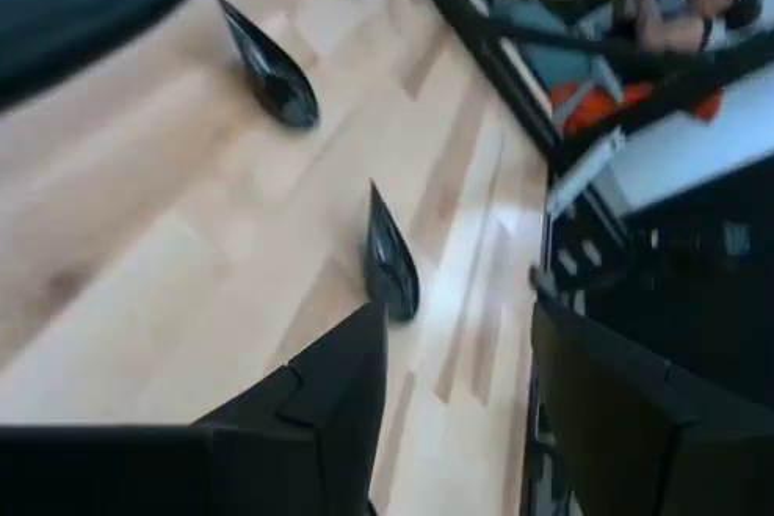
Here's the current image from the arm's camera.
(1) From the fingertips, how far forward (along the gripper axis) is the glossy black teardrop-shaped mini plate near column 276, row 77? I need it in mm.
Solution: 257 mm
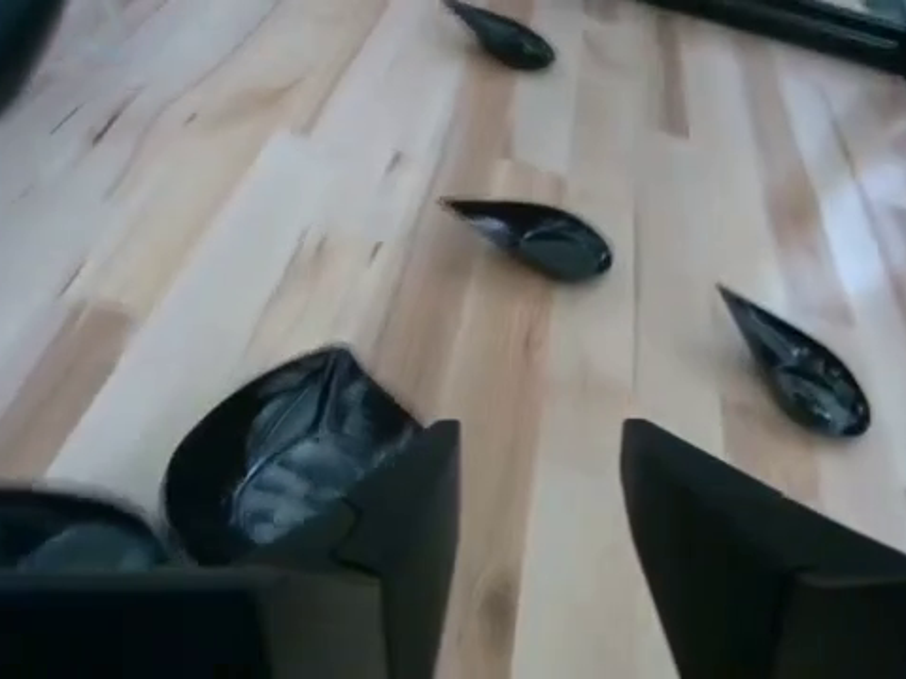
(2) From the fingertips, how far forward (along the gripper axis) is the black plate near column 818, row 395? I need it in mm.
Solution: 180 mm
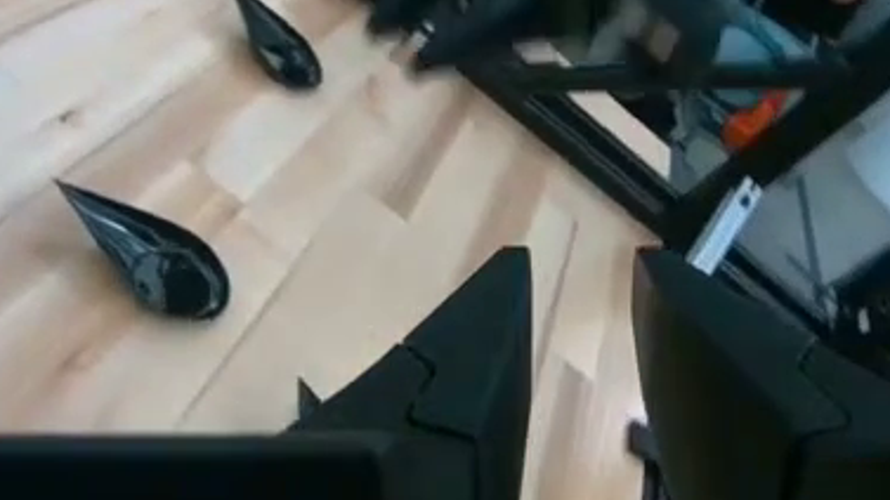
(3) From the fingertips, how far forward (along the gripper axis) is the glossy black teardrop-shaped mini plate near column 168, row 265? I need it in mm.
Solution: 246 mm
